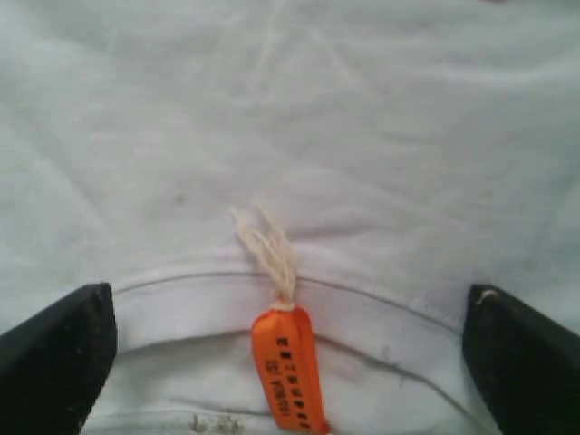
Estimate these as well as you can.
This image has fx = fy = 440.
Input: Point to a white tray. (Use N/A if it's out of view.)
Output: N/A
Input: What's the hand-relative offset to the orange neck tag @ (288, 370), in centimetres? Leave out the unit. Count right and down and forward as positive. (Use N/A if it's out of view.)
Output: -0.2, 1.4, -0.4
